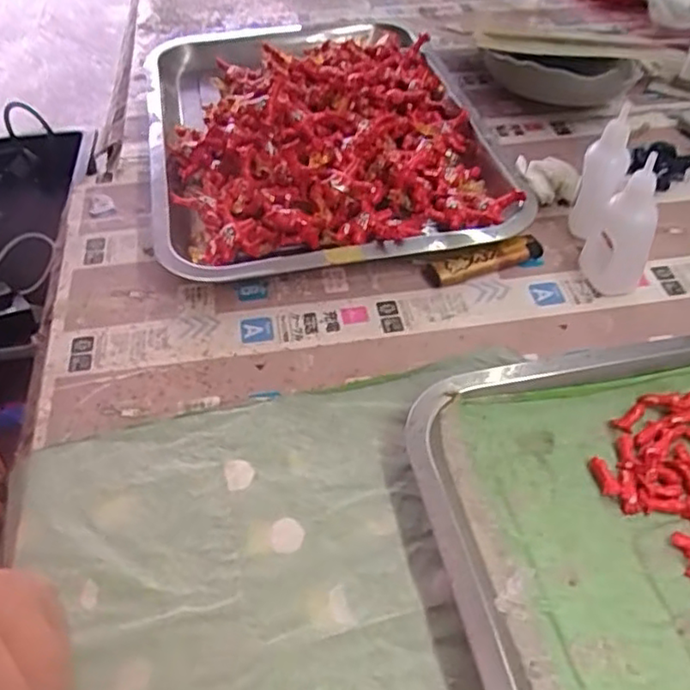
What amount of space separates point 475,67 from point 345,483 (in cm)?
45.4

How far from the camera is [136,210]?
1.592 feet

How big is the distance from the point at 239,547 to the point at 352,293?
185mm

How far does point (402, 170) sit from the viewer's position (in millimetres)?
460

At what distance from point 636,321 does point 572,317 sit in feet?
0.128

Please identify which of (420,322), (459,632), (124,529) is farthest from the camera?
(420,322)

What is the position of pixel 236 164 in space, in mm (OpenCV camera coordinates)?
(-80, -133, 472)

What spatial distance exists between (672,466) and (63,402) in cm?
33.0

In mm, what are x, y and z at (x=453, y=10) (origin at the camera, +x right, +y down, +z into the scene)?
(126, -389, 749)

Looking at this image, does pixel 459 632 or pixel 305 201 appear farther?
pixel 305 201

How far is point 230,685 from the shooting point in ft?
0.883

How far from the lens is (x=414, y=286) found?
428mm

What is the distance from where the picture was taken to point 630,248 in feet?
1.285

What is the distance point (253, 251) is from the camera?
16.45 inches

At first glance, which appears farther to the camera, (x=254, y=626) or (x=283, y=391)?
(x=283, y=391)

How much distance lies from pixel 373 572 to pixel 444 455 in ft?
0.231

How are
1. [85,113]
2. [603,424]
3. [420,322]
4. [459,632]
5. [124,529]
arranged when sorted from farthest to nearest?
[85,113], [420,322], [603,424], [124,529], [459,632]

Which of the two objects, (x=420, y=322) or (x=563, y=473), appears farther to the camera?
(x=420, y=322)

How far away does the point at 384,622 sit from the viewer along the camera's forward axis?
11.22 inches

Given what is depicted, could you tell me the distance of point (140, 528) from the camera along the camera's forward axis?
314 mm

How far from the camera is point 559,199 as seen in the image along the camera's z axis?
1.565 ft

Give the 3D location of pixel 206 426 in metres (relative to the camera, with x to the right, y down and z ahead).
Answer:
(-0.076, 0.045, 0.353)

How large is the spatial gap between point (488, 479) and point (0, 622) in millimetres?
222
